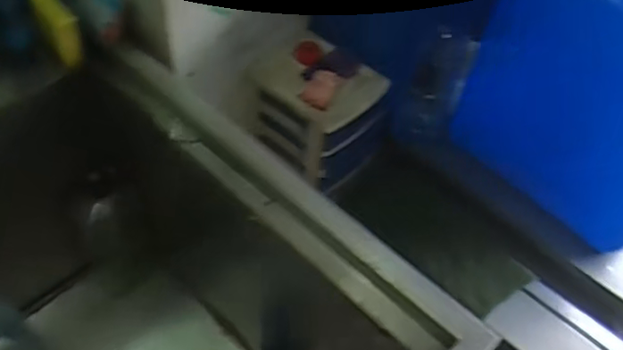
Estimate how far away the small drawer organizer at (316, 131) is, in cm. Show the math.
Edges: (259, 60), (372, 154)
True size ≈ 21.8 cm
Size in pixels = √((372 − 259)² + (154 − 60)²) = 147 px
Focal length ≈ 590 px
Distance = focal length × true size / size in pixels = 590 × 21.8 / 147 = 87.5 cm
